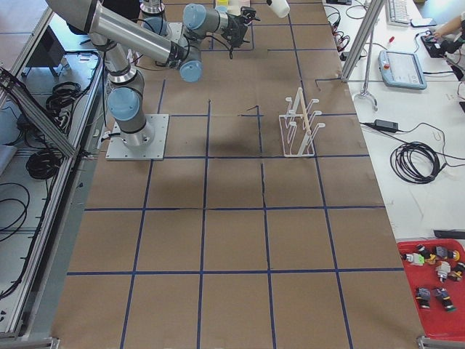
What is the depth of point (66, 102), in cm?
220.3
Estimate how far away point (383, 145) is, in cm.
129.9
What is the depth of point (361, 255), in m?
0.968
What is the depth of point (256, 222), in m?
1.033
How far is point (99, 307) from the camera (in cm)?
89.2
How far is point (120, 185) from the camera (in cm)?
111.5
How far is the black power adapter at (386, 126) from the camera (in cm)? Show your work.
Endpoints: (374, 124), (398, 127)
Real span ≈ 11.4 cm
Span in the image = √((398 - 374)² + (127 - 124)²) = 24 px
Focal length ≈ 270 px
Distance from the camera = focal length × real span / span in the image = 270 × 11.4 / 24 = 128.2 cm
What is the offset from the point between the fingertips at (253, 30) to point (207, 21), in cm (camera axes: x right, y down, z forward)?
-17.3, 7.1, -19.7
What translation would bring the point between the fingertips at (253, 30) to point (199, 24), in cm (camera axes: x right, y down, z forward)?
-20.0, 8.4, -20.4
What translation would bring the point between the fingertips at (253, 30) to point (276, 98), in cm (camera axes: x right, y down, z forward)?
13.4, 21.1, 25.0
